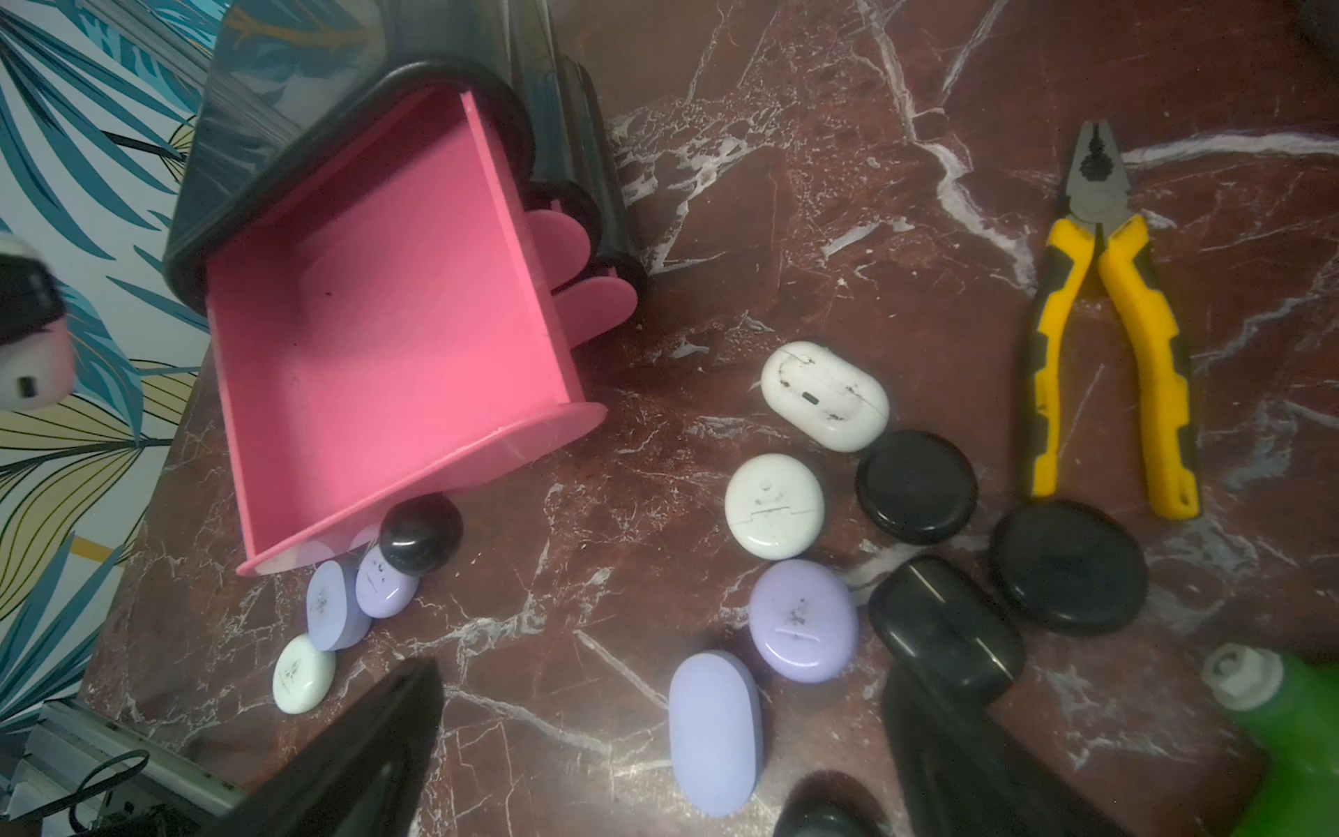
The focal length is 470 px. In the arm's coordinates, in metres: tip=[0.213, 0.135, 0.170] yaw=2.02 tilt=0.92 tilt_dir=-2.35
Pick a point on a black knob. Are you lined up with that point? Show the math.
Black knob: at (420, 527)
Spot straight below the gripper: (784, 646)
Offset right in the picture ≈ -0.115 m
Offset up in the picture ≈ 0.040 m
Picture right, in the arm's axes = (cos(yaw), sin(yaw)) = (cos(2.02), sin(2.02)) = (-0.434, 0.901)
Picture up, in the arm's axes = (-sin(yaw), cos(yaw)) = (-0.901, -0.434)
Move = offset right * picture right + offset up * picture up = -0.115 * (-0.434, 0.901) + 0.040 * (-0.901, -0.434) = (0.014, -0.121) m
Goal = tip + move = (0.213, 0.135) + (0.014, -0.121) = (0.227, 0.014) m
Distance to move = sqrt(0.014^2 + (-0.121)^2) = 0.122 m
Lined up (within 0.02 m)? 0.122 >= 0.02, so no
